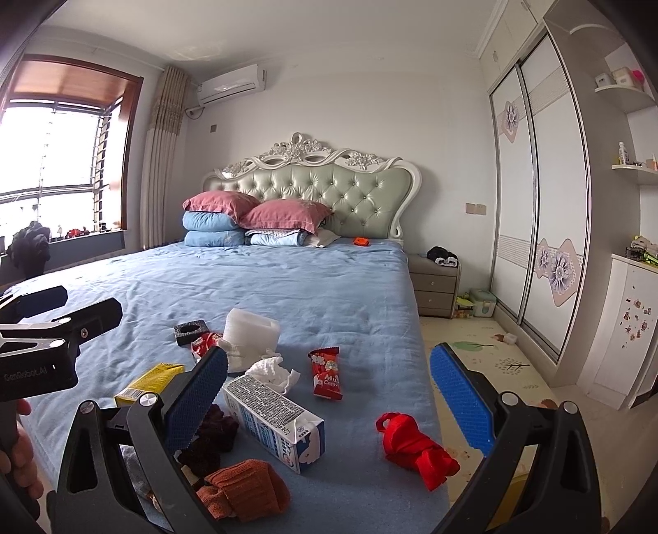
Do you know how wide the candy packet at (327,372) is, in centimetres? A rough figure will do. Say it as you would aloud.
four centimetres
The candy packet at (327,372) — depth, in centimetres? A rough figure will do. Say it as you would aloud.
thirty-two centimetres
Which one is closer to the lens, the white carton at (276,419) or the crumpled tissue at (274,372), in this image?
the white carton
